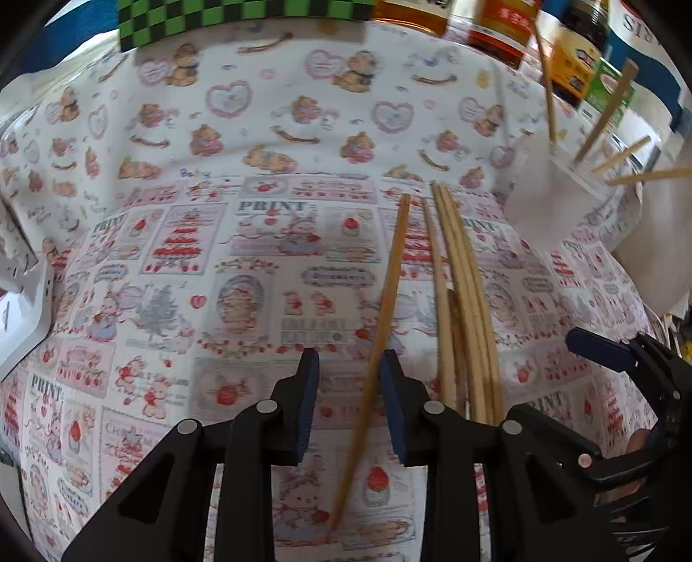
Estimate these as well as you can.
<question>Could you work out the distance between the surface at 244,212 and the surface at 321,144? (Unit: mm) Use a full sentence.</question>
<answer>The direct distance between the surface at 244,212 and the surface at 321,144 works out to 88 millimeters.</answer>
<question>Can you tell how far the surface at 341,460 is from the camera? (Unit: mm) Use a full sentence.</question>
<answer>The surface at 341,460 sits 104 millimeters from the camera.</answer>
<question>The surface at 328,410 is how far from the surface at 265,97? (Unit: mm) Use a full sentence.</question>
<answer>The surface at 265,97 and the surface at 328,410 are 212 millimeters apart.</answer>
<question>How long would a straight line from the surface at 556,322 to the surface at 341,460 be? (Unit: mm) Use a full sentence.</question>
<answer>Taking depth into account, the surface at 556,322 and the surface at 341,460 are 195 millimeters apart.</answer>
